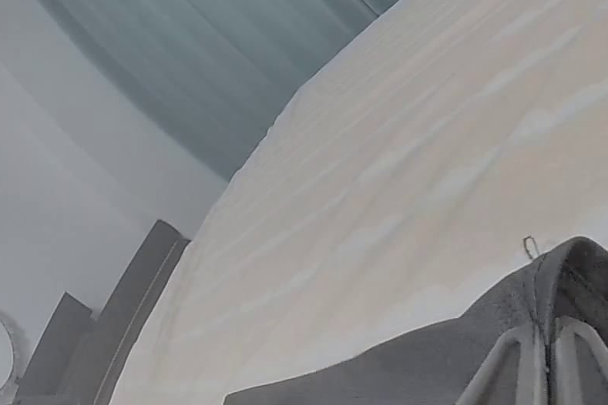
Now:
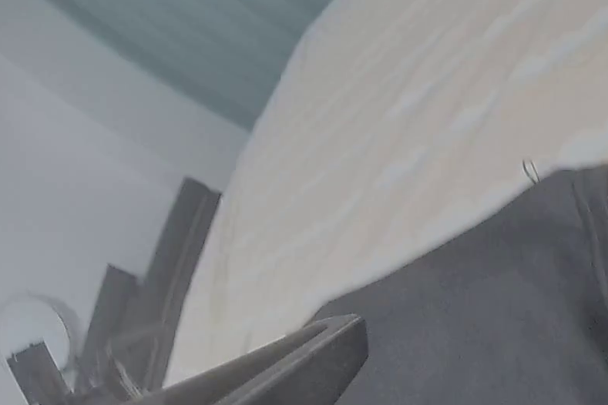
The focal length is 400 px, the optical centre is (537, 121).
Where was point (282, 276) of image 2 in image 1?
[224, 344]
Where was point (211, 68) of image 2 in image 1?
[201, 111]
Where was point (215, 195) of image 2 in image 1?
[183, 243]
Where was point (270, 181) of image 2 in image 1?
[234, 235]
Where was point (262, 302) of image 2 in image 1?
[199, 369]
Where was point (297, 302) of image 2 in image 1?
[233, 378]
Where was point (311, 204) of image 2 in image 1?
[267, 266]
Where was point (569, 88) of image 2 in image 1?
[586, 148]
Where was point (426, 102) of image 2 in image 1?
[408, 161]
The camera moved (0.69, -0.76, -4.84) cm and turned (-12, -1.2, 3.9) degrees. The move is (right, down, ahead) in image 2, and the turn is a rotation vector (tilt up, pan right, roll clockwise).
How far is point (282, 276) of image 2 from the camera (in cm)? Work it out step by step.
In image 1: (224, 344)
Lens distortion: too large to triangulate
Depth: about 36.9 cm
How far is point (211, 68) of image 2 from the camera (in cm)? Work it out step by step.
In image 1: (201, 111)
Lens distortion: too large to triangulate
Depth: about 183.7 cm
